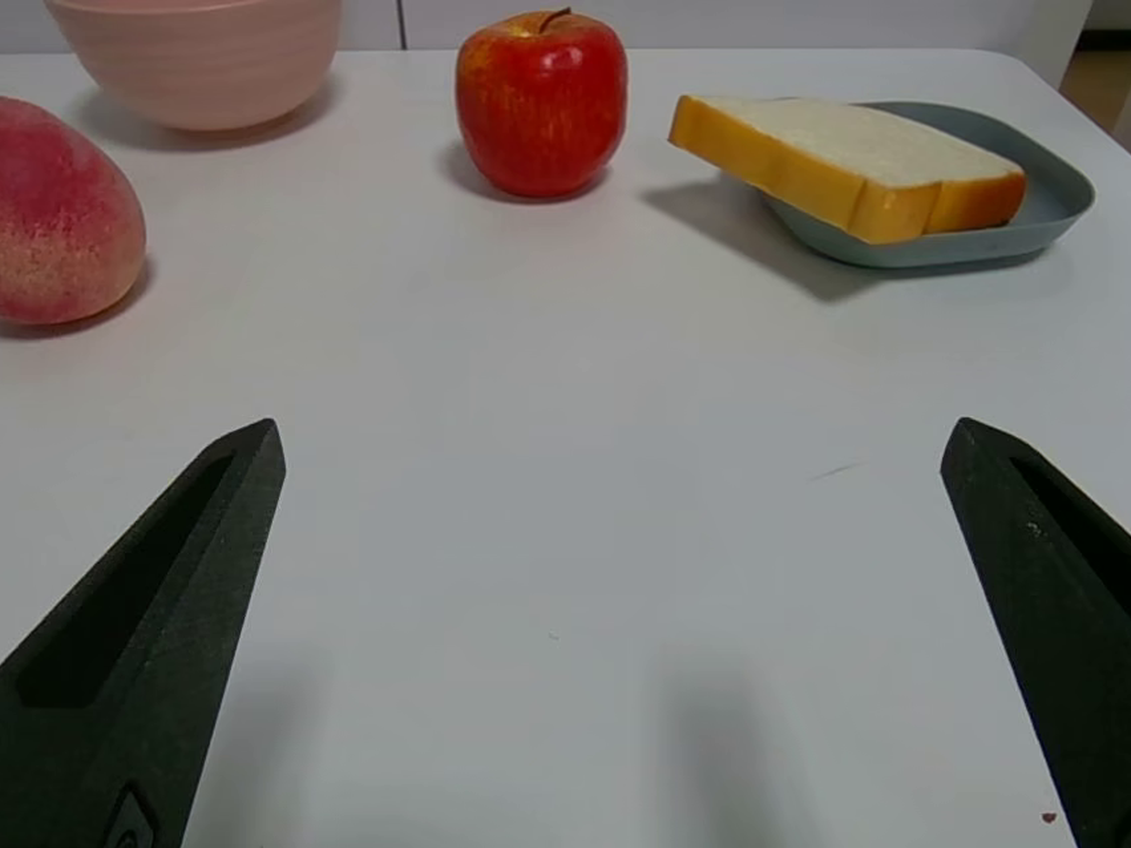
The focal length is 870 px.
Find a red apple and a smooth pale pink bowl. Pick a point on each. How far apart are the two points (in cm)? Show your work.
Red apple: at (542, 101), depth ≈ 36.3 cm
Smooth pale pink bowl: at (196, 60), depth ≈ 41.2 cm
Gap across the image ≈ 17.2 cm
Depth gap = 41.2 - 36.3 = 4.9 cm
Straight-line distance = √(gap across the image² + depth gap²) = √(17.2² + 4.9²) = 17.9 cm
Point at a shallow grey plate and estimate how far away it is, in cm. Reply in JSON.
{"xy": [1047, 212], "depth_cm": 36.0}
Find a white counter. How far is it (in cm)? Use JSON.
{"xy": [529, 557], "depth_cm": 24.4}
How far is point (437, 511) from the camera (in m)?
0.258
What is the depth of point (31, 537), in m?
0.253
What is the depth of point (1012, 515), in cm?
9.9
